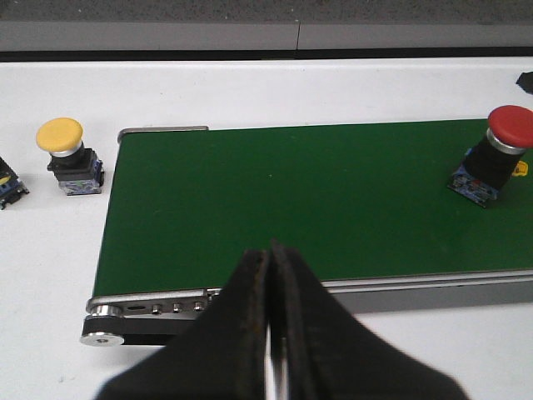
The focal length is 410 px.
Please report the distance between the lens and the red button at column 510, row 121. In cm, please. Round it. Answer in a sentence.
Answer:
In camera coordinates, the red button at column 510, row 121 has a depth of 29 cm.
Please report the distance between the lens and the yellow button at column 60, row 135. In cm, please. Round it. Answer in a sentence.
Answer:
In camera coordinates, the yellow button at column 60, row 135 has a depth of 35 cm.
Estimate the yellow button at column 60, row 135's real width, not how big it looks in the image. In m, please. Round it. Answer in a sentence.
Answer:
A grasp on the yellow button at column 60, row 135 requires a jaw opening of about 0.04 m.
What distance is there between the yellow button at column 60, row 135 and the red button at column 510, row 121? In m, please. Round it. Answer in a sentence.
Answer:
The distance from the yellow button at column 60, row 135 to the red button at column 510, row 121 is 0.36 m.
